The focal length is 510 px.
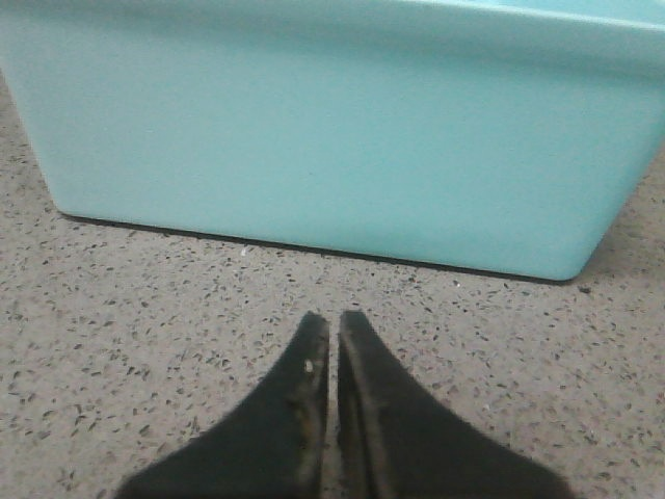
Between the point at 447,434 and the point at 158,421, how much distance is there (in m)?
0.10

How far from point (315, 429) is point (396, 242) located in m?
0.14

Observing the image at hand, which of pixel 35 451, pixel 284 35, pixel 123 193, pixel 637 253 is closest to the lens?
pixel 35 451

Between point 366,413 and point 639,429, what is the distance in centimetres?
13.0

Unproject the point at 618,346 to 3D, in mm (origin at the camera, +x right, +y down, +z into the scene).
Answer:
(102, 42, 185)

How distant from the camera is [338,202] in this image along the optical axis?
0.19m

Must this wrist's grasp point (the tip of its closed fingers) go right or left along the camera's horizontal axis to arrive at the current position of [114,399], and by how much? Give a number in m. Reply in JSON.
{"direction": "left", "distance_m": 0.062}

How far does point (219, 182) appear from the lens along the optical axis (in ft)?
0.62

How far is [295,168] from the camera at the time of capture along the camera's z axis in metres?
0.18

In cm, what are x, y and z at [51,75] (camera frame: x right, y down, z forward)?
(-9.3, -5.1, 17.1)

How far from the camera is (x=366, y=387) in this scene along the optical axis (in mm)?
79

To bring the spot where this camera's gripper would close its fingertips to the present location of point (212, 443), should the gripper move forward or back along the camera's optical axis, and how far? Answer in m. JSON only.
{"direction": "back", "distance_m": 0.053}

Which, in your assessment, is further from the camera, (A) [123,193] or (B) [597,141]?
(A) [123,193]

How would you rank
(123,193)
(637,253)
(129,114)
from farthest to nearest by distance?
(637,253) > (123,193) > (129,114)

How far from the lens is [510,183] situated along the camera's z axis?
17.7 cm

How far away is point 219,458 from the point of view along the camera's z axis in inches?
2.30

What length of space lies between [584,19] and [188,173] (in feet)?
0.45

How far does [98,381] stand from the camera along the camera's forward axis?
0.15 meters

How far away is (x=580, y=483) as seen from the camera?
0.14 metres

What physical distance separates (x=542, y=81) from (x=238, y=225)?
0.388ft

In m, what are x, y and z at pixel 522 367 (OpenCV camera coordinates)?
(0.063, 0.046, 0.173)

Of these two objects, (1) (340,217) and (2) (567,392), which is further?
(1) (340,217)

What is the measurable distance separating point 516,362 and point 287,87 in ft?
0.39

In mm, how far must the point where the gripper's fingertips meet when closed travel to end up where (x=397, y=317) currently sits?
72

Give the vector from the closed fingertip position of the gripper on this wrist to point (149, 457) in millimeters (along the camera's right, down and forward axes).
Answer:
(-48, 27, 19)

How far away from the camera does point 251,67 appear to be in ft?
0.53

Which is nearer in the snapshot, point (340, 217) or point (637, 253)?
point (340, 217)
